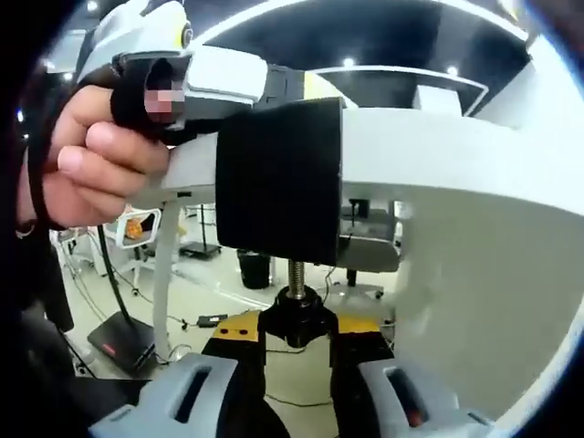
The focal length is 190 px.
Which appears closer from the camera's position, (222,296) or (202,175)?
(202,175)

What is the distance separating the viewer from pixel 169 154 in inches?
3.42

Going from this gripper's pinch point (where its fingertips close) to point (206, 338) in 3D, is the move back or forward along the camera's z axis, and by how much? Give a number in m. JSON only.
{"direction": "forward", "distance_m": 0.644}

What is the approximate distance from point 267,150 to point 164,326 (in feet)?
2.672

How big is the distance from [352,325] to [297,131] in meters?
0.087

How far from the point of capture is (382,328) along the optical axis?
876 mm

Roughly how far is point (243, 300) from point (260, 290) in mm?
189

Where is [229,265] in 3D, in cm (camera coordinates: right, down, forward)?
(-70.1, 45.3, 177.3)

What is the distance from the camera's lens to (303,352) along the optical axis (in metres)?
0.753

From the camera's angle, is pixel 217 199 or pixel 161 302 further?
pixel 161 302

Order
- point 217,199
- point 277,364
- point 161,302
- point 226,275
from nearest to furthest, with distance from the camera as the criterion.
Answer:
point 217,199 → point 161,302 → point 277,364 → point 226,275

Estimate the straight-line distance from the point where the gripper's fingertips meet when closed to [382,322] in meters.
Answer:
1.062

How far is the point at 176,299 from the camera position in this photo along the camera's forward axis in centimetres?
106.0

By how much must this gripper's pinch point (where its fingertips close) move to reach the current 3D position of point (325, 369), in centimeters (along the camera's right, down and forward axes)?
(9.4, 58.9, 51.7)

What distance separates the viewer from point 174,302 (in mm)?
1020

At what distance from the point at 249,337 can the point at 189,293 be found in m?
1.450

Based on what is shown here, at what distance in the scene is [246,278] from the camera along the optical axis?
55.28 inches

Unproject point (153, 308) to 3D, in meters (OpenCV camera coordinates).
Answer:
(-0.542, 0.328, 0.500)

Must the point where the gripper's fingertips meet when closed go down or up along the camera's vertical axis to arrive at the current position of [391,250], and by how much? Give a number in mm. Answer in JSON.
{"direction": "down", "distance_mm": 107}

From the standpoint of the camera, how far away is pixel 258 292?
52.48 inches

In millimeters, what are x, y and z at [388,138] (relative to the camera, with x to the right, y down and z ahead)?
(26, -24, 49)

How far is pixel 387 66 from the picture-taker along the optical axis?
201.7 cm

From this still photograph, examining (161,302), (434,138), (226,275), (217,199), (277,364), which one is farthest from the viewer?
(226,275)

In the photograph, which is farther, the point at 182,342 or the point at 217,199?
the point at 182,342

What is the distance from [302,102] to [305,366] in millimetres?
913

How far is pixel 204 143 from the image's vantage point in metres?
0.075

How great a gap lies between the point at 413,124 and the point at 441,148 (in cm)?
1.1
